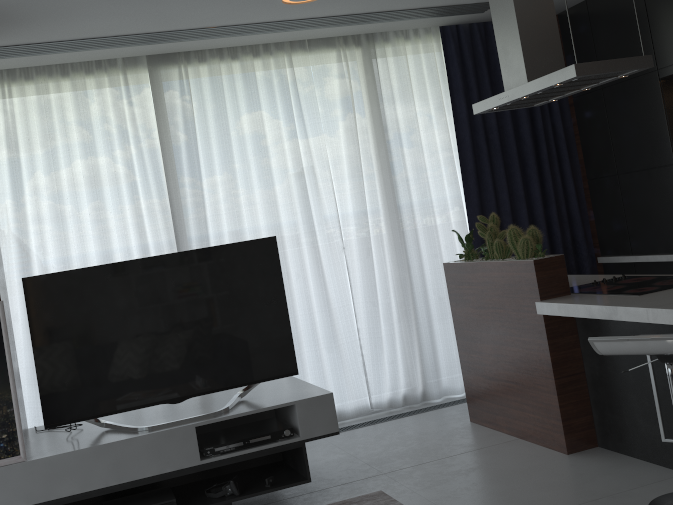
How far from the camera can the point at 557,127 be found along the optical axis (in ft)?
21.1

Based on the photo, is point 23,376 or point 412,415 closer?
point 23,376

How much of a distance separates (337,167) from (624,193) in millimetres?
1962

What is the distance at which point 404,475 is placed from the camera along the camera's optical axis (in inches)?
178

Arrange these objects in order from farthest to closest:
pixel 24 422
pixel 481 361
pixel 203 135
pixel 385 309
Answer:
pixel 385 309, pixel 203 135, pixel 481 361, pixel 24 422

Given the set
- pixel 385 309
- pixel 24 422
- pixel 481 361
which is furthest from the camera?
pixel 385 309

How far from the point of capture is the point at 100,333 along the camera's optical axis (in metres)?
4.15

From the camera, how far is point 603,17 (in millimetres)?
5921

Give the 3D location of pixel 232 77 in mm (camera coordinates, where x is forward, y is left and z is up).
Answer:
(5721, 683, 1149)

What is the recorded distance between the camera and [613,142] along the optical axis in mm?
6073

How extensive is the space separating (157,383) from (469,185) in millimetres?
2867

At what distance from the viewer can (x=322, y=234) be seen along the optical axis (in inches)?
233

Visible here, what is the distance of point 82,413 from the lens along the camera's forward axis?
4.12 meters

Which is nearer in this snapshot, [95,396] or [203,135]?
[95,396]

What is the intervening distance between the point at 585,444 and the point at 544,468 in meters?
0.32

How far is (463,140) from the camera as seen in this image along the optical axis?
244 inches

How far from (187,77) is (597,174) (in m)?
2.95

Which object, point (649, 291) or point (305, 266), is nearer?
point (649, 291)

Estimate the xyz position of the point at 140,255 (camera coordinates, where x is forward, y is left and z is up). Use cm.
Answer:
(555, 124, -2)

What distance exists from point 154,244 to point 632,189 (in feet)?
10.5

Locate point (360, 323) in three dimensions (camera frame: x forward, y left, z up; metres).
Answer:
(5.99, -0.16, -0.47)

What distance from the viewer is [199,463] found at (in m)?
4.08

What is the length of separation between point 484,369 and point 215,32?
2518mm
